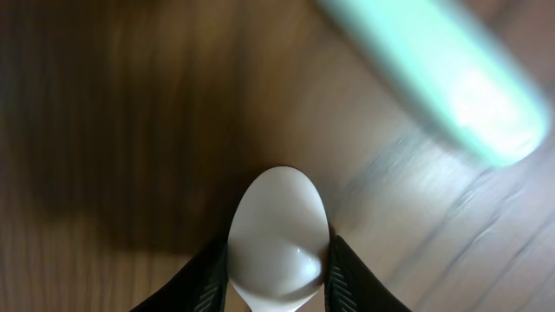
* **true distance the spot at pixel <16, 139> to the spoon at <277, 227> (centimetres):** 8.7
* **the spoon at <277, 227> depth from viewpoint (centimetres):** 8.5
* **estimated depth of the spot at pixel <397, 270> (centimetres):** 9.8
* **the spot at pixel <153, 153> z-depth (centimetres):** 8.8
* **measured depth of the spot at pixel <176, 209> (centimetres):** 9.4
